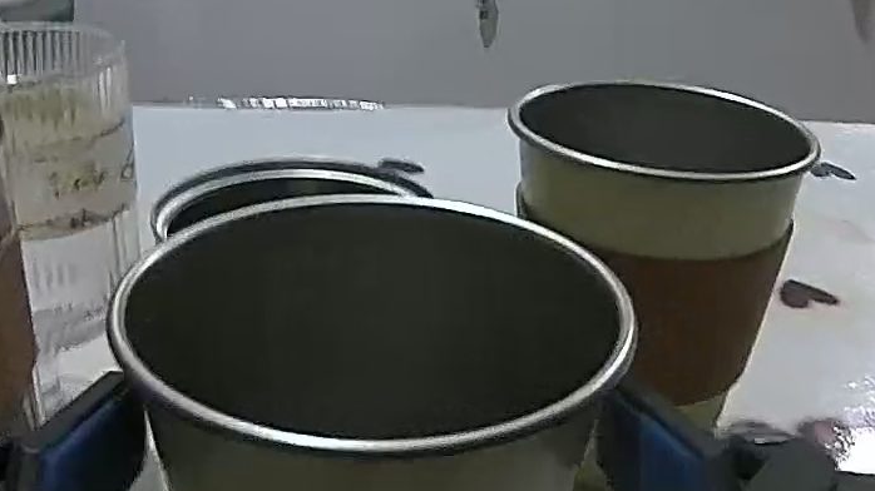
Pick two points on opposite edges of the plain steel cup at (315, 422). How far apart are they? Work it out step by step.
True span: about 6.0 cm
Edges: (149, 422), (593, 422)
Apparent span = 593 - 149 = 444 px
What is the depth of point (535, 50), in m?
1.201
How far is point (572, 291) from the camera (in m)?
0.156
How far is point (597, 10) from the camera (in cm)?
117.9
